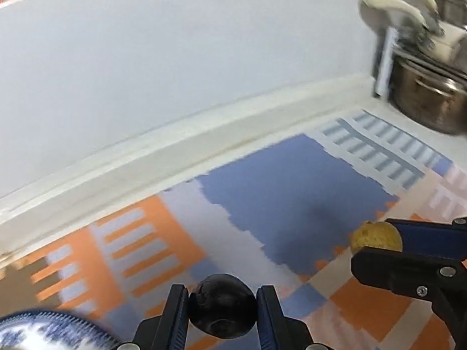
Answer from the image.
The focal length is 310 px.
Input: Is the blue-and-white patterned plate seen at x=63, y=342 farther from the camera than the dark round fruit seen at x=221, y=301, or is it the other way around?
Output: My answer is the blue-and-white patterned plate.
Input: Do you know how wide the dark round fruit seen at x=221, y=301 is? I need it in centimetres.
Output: Maybe 2.8cm.
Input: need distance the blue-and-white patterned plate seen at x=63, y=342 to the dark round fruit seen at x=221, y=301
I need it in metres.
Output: ~0.175m
